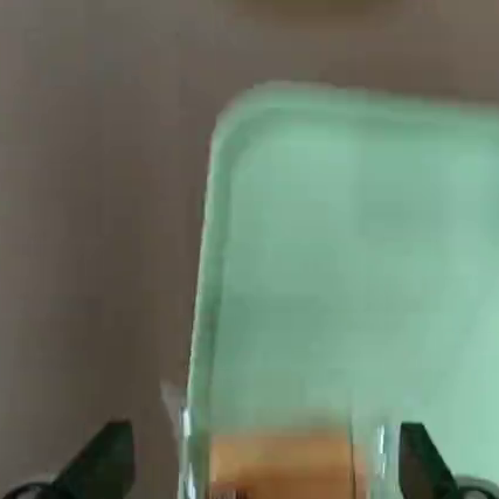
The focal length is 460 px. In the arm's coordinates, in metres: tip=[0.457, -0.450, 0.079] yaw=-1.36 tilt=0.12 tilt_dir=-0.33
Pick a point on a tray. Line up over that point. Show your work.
Tray: at (448, 267)
Spot straight below the gripper: (270, 377)
Error right in the image ≈ 0.094 m
Error up in the image ≈ 0.057 m
Image right, in the arm's axes = (cos(yaw), sin(yaw)) = (cos(-1.36), sin(-1.36)) = (0.209, -0.978)
Image up, in the arm's axes = (-sin(yaw), cos(yaw)) = (0.978, 0.209)
Move = error right · image right + error up · image up = 0.094 · (0.209, -0.978) + 0.057 · (0.978, 0.209) = (0.075, -0.080) m
Goal = tip + move = (0.457, -0.450) + (0.075, -0.080) = (0.532, -0.530) m
Distance to move = √(0.075² + (-0.080)²) = 0.110 m
Lined up before the move (within 0.02 m)? 0.110 ≥ 0.02, so no
